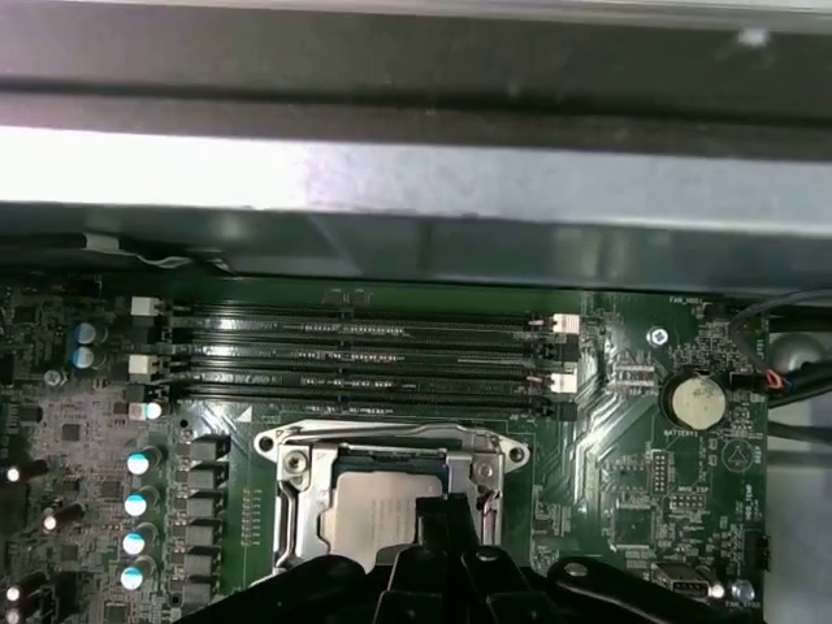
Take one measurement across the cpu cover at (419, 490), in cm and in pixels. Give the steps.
True span ≈ 8.4 cm
Opposite edges: (275, 497), (504, 487)
Span in pixels = √((504 − 275)² + (497 − 487)²) = 229 px
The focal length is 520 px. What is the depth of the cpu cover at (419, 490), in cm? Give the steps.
Distance = focal length × true span ÷ span in pixels = 520 × 8.4 ÷ 229 = 19.1 cm
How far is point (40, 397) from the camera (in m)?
0.194
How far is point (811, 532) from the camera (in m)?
0.208
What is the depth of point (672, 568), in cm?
18.9
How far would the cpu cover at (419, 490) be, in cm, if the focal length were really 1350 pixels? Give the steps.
Distance = focal length × true span ÷ span in pixels = 1350 × 8.4 ÷ 229 = 49.5 cm
